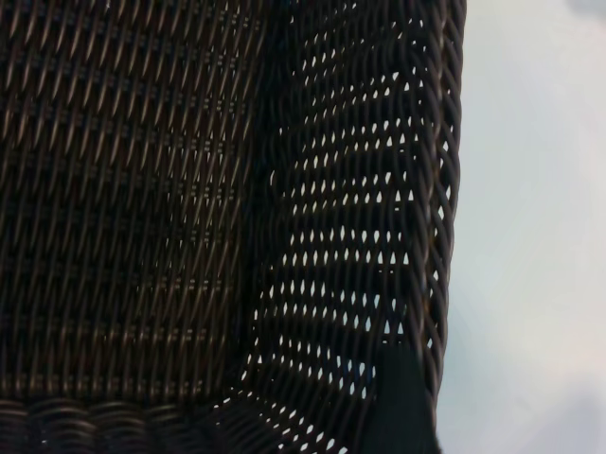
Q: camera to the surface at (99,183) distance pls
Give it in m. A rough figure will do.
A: 0.22 metres
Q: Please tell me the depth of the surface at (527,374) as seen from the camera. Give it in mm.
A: 302 millimetres
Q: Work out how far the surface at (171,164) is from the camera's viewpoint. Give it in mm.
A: 238 millimetres
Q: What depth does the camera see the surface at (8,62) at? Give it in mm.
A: 212 millimetres
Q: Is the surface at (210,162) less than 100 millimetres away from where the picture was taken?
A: nope
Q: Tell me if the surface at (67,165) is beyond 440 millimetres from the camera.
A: nope
